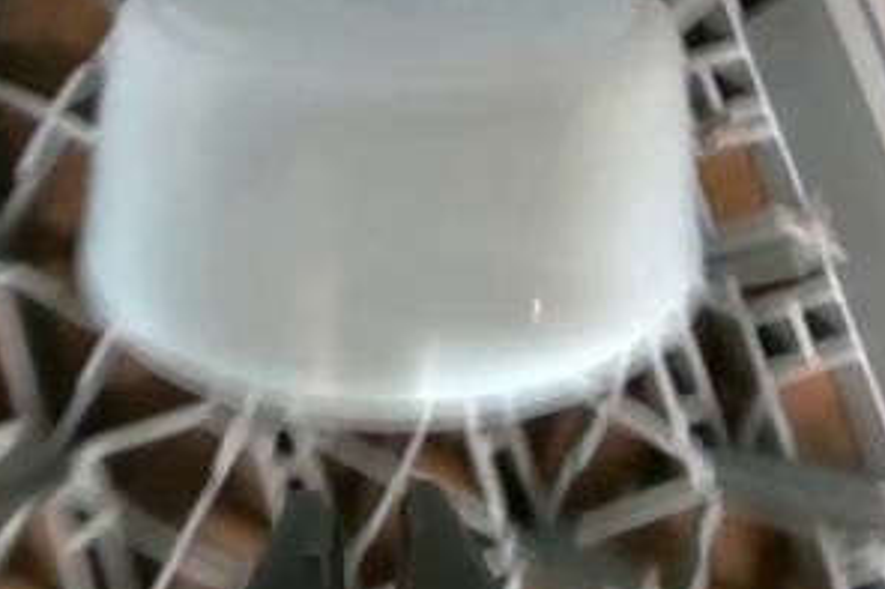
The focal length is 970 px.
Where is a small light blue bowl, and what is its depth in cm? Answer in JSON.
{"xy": [393, 171], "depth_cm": 13.9}
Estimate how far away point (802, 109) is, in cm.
23.5
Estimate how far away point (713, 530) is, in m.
0.242
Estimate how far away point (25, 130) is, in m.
0.245
